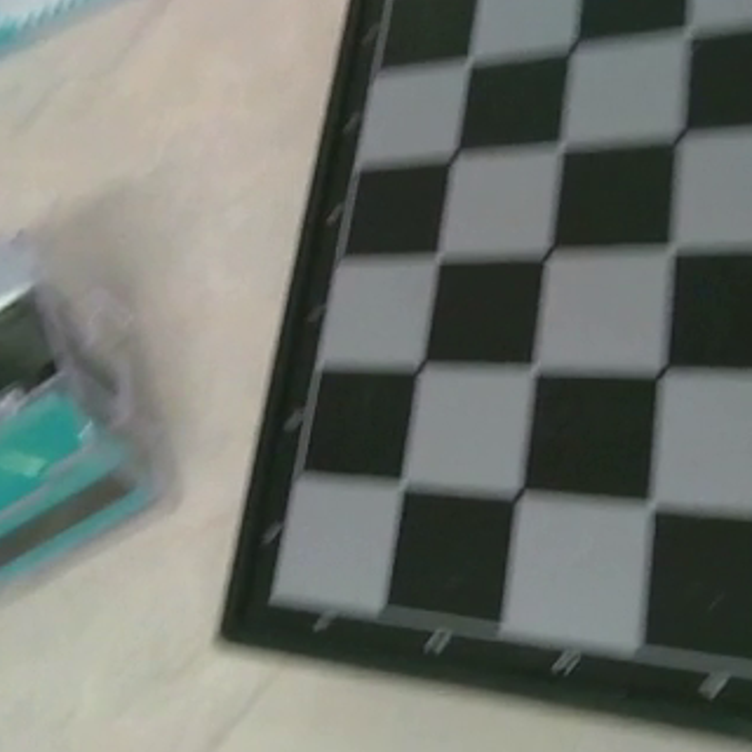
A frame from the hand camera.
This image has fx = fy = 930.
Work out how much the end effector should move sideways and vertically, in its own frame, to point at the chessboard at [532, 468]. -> Right 3.2 centimetres; down 8.5 centimetres
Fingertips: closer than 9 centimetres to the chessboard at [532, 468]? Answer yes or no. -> No
